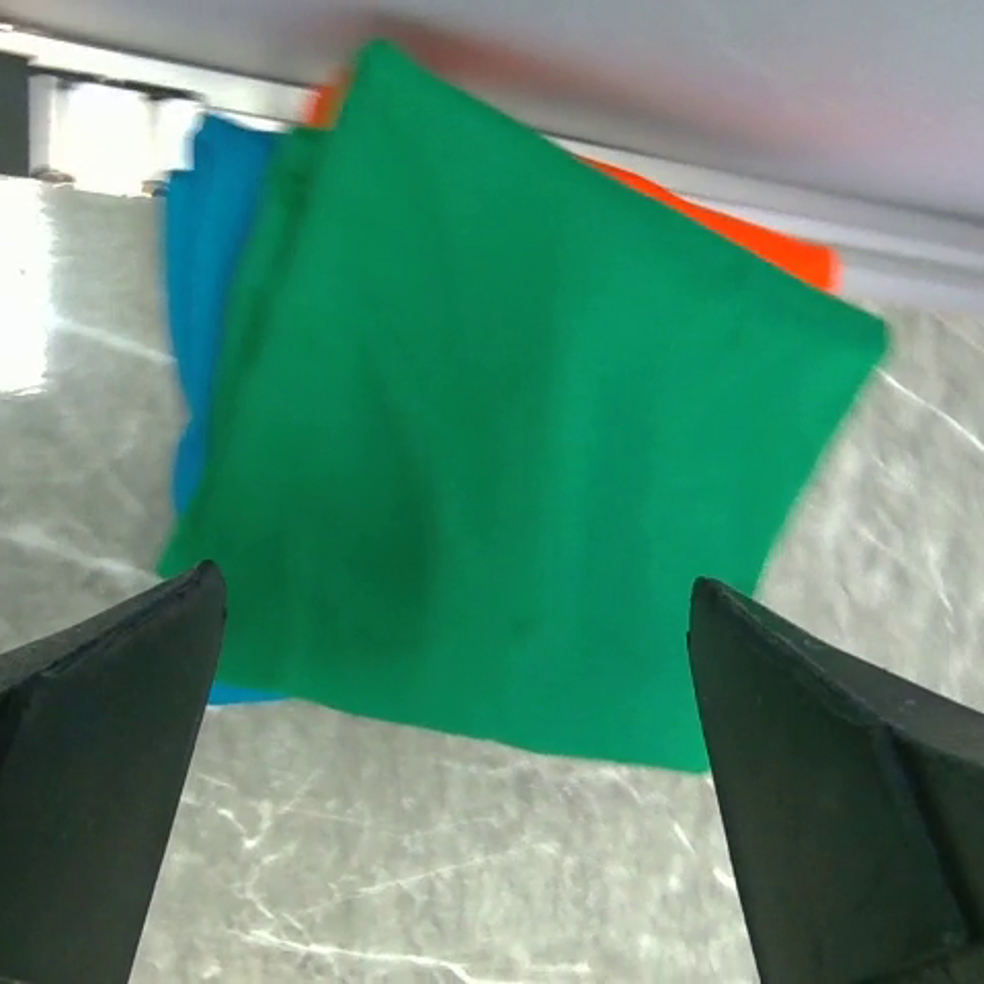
[request] Would you mind estimating how wide the green cloth seen at (519,404) is?
[reply] About 21.8 centimeters.
[request] Let me know the depth of the green cloth seen at (519,404).
[reply] About 28.6 centimeters.
